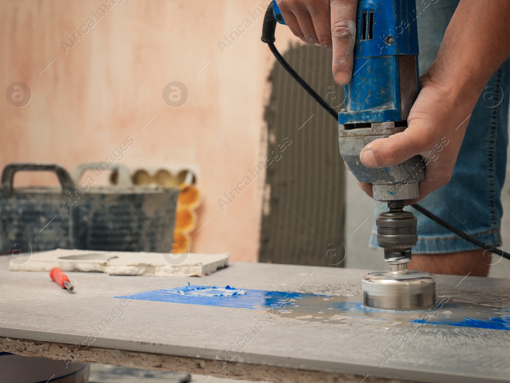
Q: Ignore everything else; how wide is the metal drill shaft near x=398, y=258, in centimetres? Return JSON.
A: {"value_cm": 5.9}
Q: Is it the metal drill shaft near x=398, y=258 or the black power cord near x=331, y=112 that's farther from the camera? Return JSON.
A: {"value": "black power cord"}
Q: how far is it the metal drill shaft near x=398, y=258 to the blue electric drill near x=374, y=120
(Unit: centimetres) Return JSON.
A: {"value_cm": 12.9}
